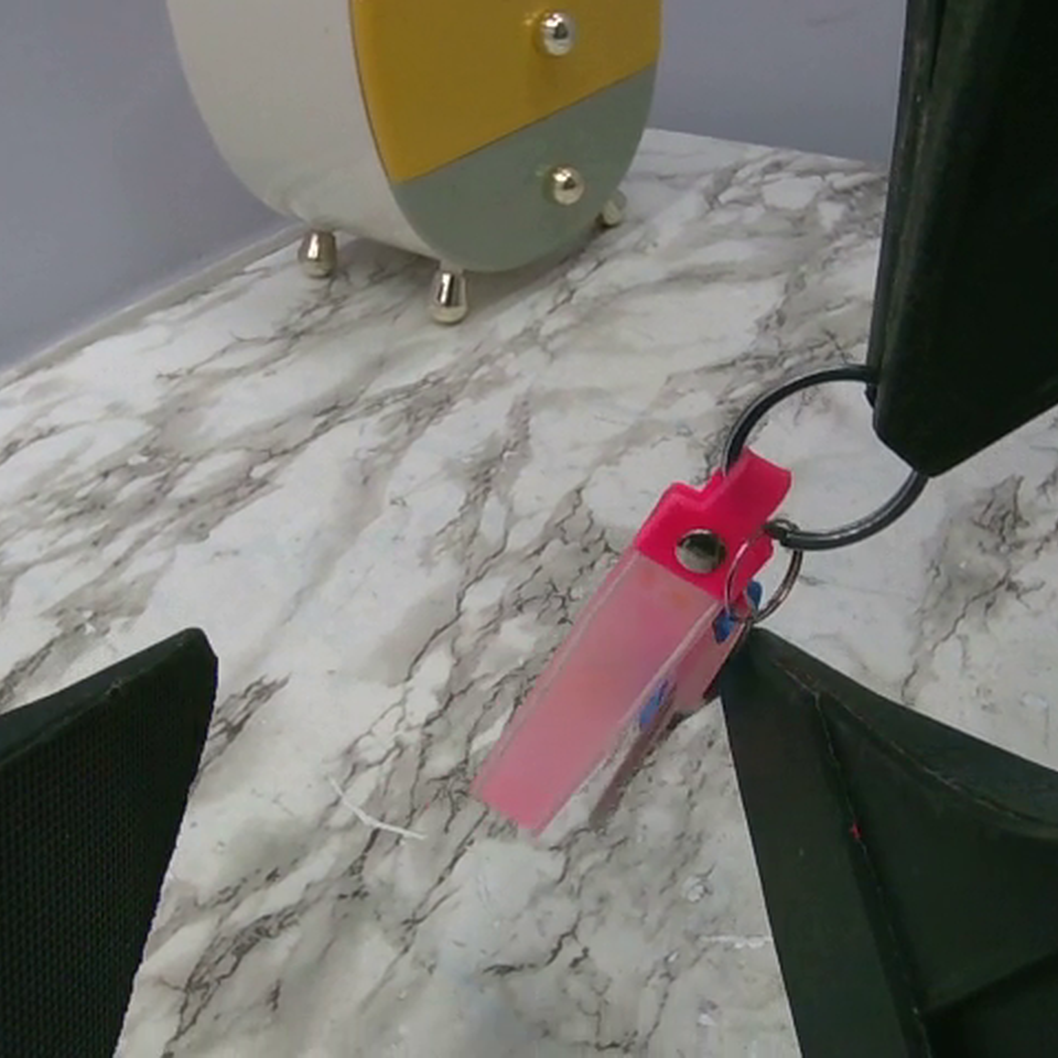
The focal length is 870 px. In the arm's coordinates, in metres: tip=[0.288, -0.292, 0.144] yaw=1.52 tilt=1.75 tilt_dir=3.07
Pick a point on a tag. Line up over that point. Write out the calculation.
Tag: pixel (640, 638)
Going straight down, the gripper lands at: (537, 977)
Offset right in the image ≈ 0.029 m
Offset up in the image ≈ -0.005 m (measured parallel to the ground, though from here the point appears above the landing spot)
Image right, in the arm's axes = (cos(yaw), sin(yaw)) = (cos(1.52), sin(1.52)) = (0.051, 0.999)
Image up, in the arm's axes = (-sin(yaw), cos(yaw)) = (-0.999, 0.051)
Move = offset right × image right + offset up × image up = 0.029 × (0.051, 0.999) + (-0.005) × (-0.999, 0.051) = (0.006, 0.029) m
Goal = tip + move = (0.288, -0.292) + (0.006, 0.029) = (0.294, -0.263) m
Length of the move = √(0.006² + 0.029²) = 0.030 m
Lined up to begin with (within 0.02 m)? 0.030 ≥ 0.02, so no
